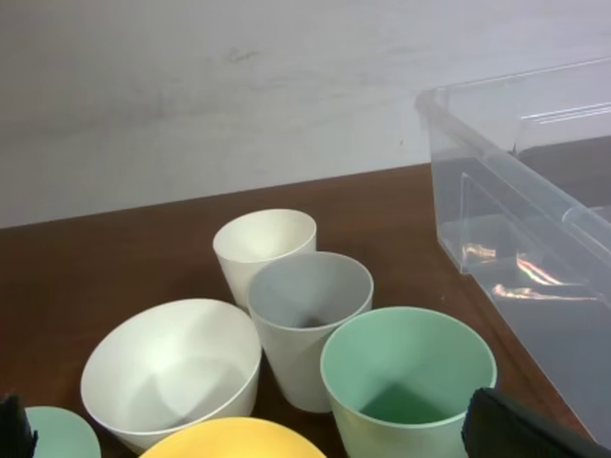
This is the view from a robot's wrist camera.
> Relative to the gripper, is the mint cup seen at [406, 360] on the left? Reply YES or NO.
NO
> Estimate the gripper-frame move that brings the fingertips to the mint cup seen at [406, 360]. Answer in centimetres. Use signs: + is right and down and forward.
[8.6, 9.3, 13.2]
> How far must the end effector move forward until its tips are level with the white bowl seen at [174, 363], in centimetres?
21.1
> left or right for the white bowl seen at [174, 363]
left
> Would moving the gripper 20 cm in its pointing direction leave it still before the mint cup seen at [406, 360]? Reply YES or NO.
NO
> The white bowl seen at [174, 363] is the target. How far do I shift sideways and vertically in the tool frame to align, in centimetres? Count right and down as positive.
[-6.1, 16.1]
